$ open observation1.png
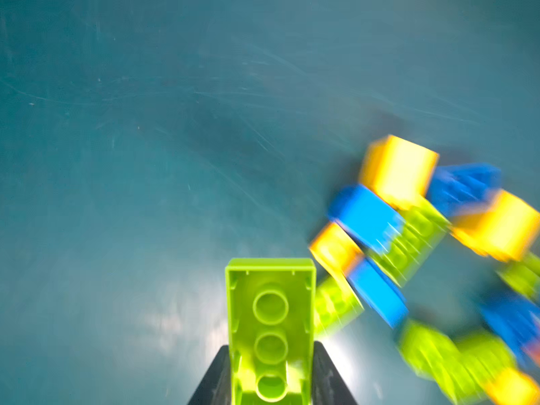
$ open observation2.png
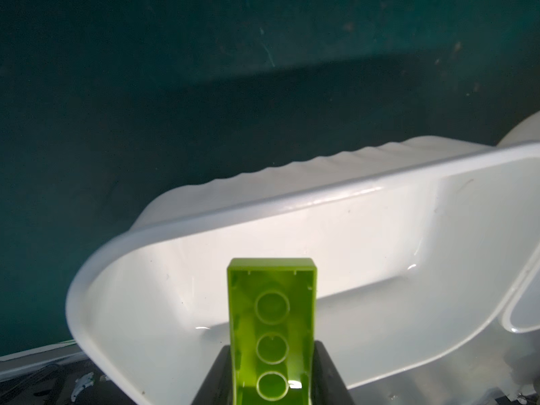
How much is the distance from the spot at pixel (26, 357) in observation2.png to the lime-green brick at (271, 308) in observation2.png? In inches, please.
Approx. 9.0 inches.
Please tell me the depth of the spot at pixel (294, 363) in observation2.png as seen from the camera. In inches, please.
Approx. 3.3 inches.
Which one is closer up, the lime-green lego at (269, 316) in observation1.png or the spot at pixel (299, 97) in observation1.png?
The lime-green lego at (269, 316) in observation1.png.
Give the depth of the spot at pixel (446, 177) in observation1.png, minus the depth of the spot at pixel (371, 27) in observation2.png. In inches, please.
2.9 inches.
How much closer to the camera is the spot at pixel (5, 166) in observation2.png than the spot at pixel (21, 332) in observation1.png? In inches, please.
2.9 inches.
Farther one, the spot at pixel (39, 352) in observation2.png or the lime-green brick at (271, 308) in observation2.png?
The spot at pixel (39, 352) in observation2.png.
